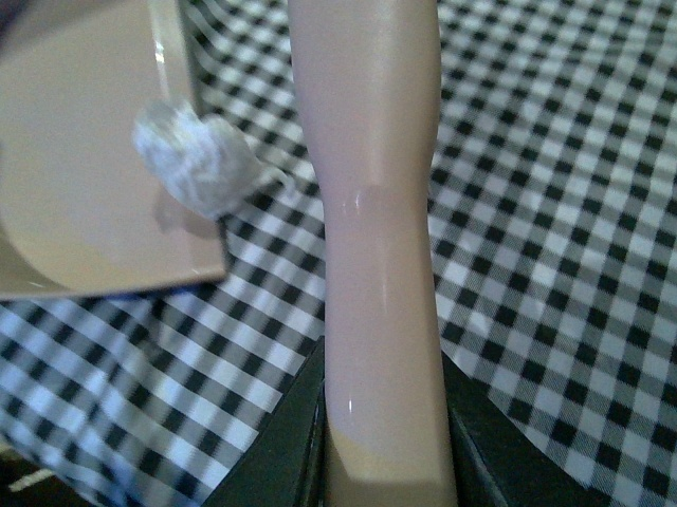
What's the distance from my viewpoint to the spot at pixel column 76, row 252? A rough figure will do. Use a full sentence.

The spot at pixel column 76, row 252 lies at roughly 23 cm from the camera.

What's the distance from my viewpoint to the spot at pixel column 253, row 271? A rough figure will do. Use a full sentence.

The spot at pixel column 253, row 271 lies at roughly 23 cm from the camera.

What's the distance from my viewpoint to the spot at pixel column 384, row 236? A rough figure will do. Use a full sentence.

The spot at pixel column 384, row 236 lies at roughly 8 cm from the camera.

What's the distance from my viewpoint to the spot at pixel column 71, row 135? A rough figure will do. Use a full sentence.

The spot at pixel column 71, row 135 lies at roughly 27 cm from the camera.

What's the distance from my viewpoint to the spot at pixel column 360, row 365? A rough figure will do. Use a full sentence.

The spot at pixel column 360, row 365 lies at roughly 8 cm from the camera.

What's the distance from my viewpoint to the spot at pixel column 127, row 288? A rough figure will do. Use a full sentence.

The spot at pixel column 127, row 288 lies at roughly 22 cm from the camera.

